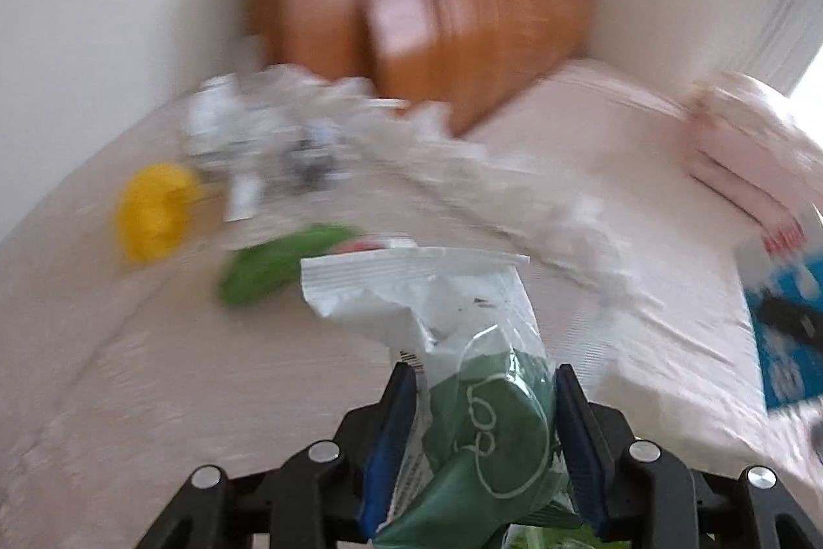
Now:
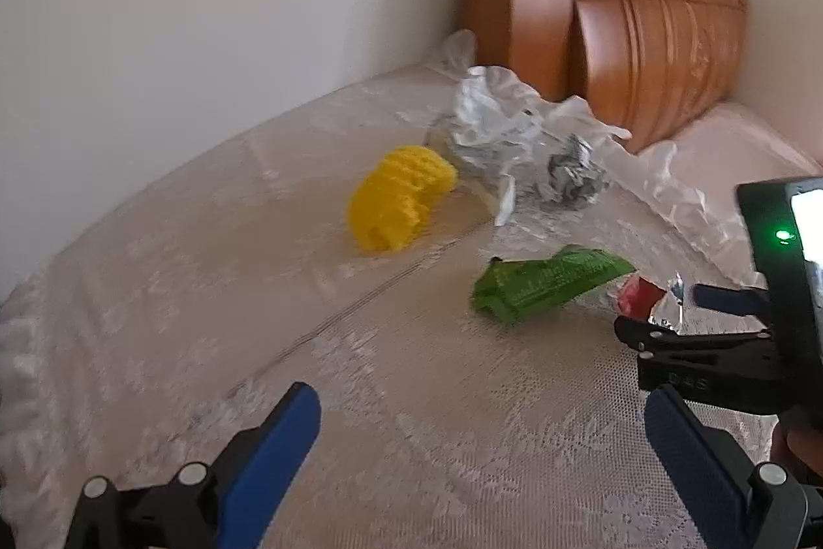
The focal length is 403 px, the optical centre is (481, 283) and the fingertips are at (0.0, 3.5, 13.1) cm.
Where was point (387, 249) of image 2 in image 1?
[149, 260]
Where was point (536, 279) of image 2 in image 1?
[260, 262]
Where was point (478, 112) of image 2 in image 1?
[218, 118]
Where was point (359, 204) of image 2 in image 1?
[121, 224]
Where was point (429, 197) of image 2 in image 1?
[178, 207]
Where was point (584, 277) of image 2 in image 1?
[302, 251]
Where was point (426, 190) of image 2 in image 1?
[168, 201]
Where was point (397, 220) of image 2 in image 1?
[146, 233]
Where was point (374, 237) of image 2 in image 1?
[137, 252]
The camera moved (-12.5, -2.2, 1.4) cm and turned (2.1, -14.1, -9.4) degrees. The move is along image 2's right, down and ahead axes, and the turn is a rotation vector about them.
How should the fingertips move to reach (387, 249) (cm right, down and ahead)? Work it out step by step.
Same point in image 1: (149, 260)
Lens distortion: too large to triangulate
Depth by eye ≈ 29.4 cm
Right of the camera ≈ -7.1 cm
Down from the camera ≈ -2.6 cm
Offset = (right, down, depth) - fingertips = (-7.1, -2.6, 29.4) - (0.0, 3.5, 13.1) = (-7.1, -6.1, 16.3) cm
Would the fingertips close on that exact spot? no
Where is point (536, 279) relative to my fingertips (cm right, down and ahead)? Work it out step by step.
Same point in image 1: (260, 262)
Lens distortion: too large to triangulate
Depth by eye ≈ 26.5 cm
Right of the camera = (x - centre x) · depth / focal length = (536 - 481) · 26.5 / 403 = 3.6 cm
Down from the camera = (y - centre y) · depth / focal length = (279 - 283) · 26.5 / 403 = -0.3 cm
Offset = (right, down, depth) - fingertips = (3.6, -0.3, 26.5) - (0.0, 3.5, 13.1) = (3.6, -3.8, 13.4) cm
Would the fingertips close on that exact spot? no
